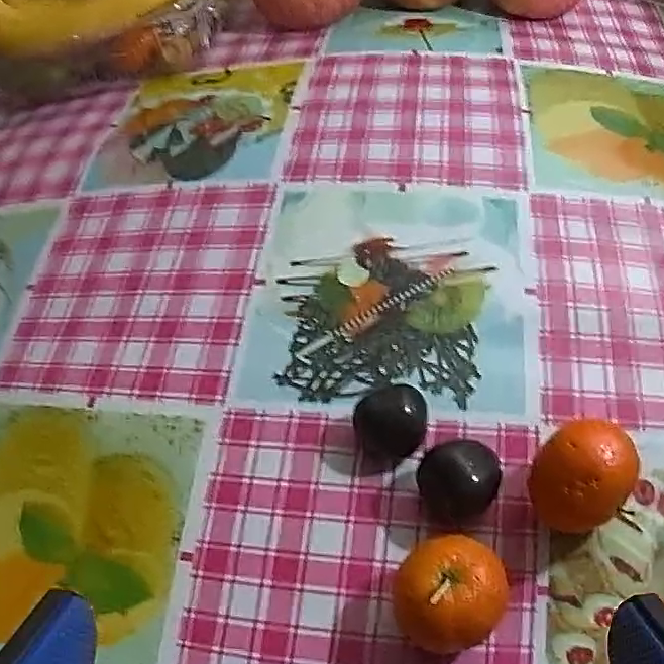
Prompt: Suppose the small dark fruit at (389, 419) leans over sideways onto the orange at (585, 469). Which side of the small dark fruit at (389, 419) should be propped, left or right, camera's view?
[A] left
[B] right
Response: [B]

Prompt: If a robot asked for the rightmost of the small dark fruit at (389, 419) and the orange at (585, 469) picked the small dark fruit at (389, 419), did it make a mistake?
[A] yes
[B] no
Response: [A]

